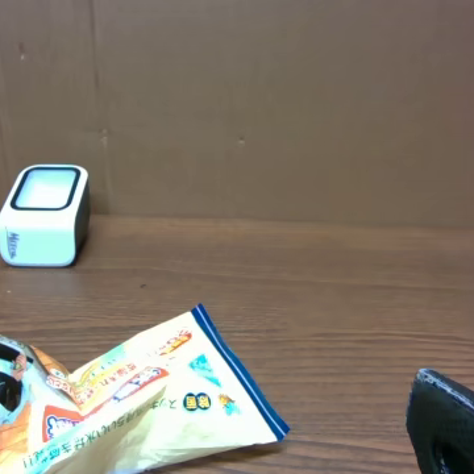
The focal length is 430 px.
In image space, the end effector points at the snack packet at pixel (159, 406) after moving down.
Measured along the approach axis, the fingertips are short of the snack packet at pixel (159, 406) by 12.8 cm.
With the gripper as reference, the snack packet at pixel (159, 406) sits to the left.
